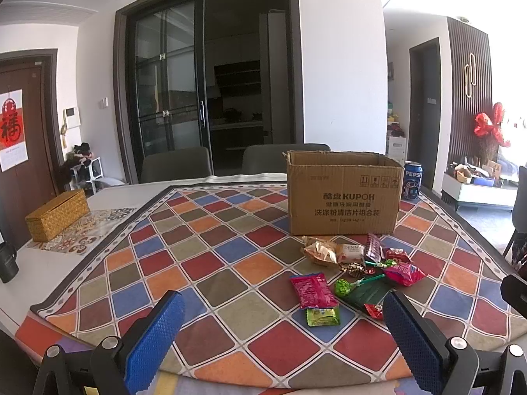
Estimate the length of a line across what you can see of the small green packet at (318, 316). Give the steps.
Actual size ≈ 4.4 cm
Edge pixels: (305, 318), (339, 315)
Size in the image = √((339 - 305)² + (318 - 315)²) = 34 px
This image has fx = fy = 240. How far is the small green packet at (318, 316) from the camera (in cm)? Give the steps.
Distance from the camera = focal length × actual size / size in the image = 240 × 4.4 / 34 = 31.1 cm
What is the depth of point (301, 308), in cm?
31.1
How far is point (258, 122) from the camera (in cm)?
325.7
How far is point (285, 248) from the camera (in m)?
0.460
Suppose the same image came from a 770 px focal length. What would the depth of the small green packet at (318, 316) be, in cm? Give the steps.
Distance from the camera = focal length × actual size / size in the image = 770 × 4.4 / 34 = 99.6 cm
